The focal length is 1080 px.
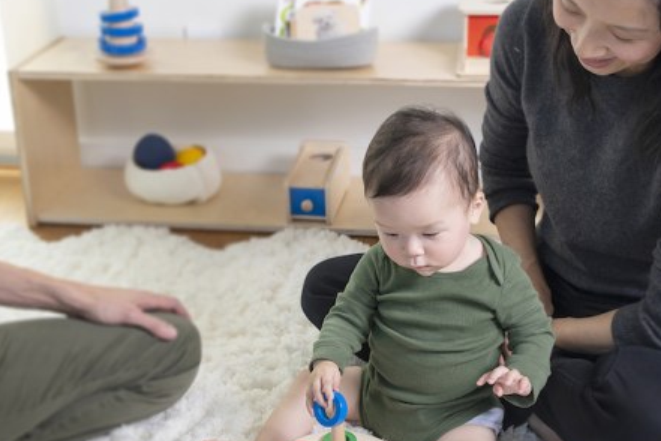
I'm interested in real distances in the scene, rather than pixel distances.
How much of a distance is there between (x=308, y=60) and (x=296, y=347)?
0.72 meters

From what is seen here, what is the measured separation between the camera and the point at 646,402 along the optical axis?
1.40m

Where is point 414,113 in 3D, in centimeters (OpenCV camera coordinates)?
(11, -14, 139)

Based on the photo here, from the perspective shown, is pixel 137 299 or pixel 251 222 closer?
pixel 137 299

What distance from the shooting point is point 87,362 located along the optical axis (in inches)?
60.6

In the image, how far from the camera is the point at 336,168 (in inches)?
95.6

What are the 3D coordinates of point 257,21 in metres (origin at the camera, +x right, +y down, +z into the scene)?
(-0.18, -0.47, 2.60)

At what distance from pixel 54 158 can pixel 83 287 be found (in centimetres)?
109

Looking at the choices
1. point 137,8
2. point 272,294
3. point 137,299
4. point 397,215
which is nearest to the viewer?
point 397,215

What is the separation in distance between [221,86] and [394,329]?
1308mm

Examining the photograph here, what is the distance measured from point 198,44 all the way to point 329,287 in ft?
3.39

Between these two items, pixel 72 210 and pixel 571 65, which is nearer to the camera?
pixel 571 65

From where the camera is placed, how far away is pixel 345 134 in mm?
2672

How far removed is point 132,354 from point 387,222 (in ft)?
1.50

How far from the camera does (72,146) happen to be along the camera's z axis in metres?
2.72

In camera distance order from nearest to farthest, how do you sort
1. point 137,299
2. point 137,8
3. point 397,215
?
point 397,215, point 137,299, point 137,8

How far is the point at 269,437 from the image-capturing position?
158 centimetres

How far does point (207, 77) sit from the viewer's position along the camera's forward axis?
2.33 metres

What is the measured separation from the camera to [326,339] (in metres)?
1.48

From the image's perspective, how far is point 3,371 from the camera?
1.50 metres

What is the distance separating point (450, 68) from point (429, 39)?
25 cm

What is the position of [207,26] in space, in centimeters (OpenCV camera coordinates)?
(-30, -47, 262)

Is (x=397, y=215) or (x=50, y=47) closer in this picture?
(x=397, y=215)
